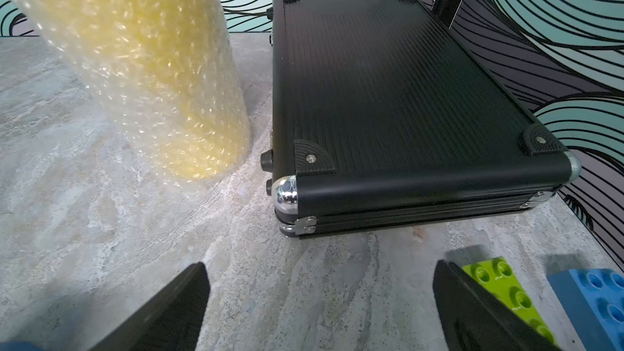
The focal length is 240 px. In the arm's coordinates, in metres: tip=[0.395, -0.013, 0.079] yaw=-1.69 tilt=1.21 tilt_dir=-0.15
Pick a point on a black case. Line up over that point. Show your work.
Black case: at (392, 98)
Where the gripper would land: (309, 313)
Offset right in the picture ~ 0.060 m
Offset up in the picture ~ 0.126 m
Picture right, in the arm's axes = (cos(yaw), sin(yaw)) = (cos(-1.69), sin(-1.69)) = (-0.119, -0.993)
Picture up, in the arm's axes = (-sin(yaw), cos(yaw)) = (0.993, -0.119)
Move = offset right * picture right + offset up * picture up = 0.060 * (-0.119, -0.993) + 0.126 * (0.993, -0.119) = (0.118, -0.075) m
Goal = tip + move = (0.395, -0.013) + (0.118, -0.075) = (0.513, -0.088) m
Length of the move = sqrt(0.118**2 + (-0.075)**2) = 0.140 m
Lined up before moving (within 0.02 m)? 0.140 >= 0.02, so no
